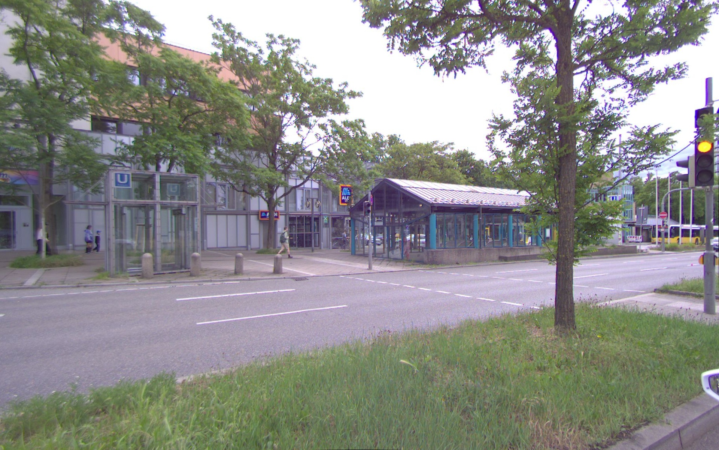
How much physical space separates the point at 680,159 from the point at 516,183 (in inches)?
192

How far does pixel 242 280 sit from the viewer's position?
40.6ft

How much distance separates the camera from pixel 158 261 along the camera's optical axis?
15504 mm

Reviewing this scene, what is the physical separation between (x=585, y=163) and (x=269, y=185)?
75.5ft

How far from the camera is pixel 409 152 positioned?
34633 millimetres

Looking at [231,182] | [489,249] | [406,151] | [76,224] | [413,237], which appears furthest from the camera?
[413,237]

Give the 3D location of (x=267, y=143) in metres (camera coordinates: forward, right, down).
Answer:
(25.47, -6.54, -5.60)

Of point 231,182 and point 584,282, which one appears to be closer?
point 584,282

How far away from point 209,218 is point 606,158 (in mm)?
27252

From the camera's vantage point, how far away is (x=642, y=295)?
327 inches

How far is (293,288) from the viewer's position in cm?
1005

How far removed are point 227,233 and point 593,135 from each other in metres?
27.6

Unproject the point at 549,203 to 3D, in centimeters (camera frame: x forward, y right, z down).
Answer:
(462, 235, -29)

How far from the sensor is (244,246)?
2935 cm

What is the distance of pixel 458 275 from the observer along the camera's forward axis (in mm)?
12914

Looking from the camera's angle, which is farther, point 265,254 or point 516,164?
point 265,254

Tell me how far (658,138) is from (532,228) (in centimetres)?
174

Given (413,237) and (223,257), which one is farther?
(413,237)

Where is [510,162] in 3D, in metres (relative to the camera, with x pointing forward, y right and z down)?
(5.44, 2.19, -0.92)

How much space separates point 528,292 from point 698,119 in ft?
19.2

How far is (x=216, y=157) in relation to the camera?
28.0 m

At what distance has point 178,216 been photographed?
1421 cm

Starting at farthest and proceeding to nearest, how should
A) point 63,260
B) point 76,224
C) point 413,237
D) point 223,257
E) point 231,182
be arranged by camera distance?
point 413,237 → point 231,182 → point 76,224 → point 223,257 → point 63,260
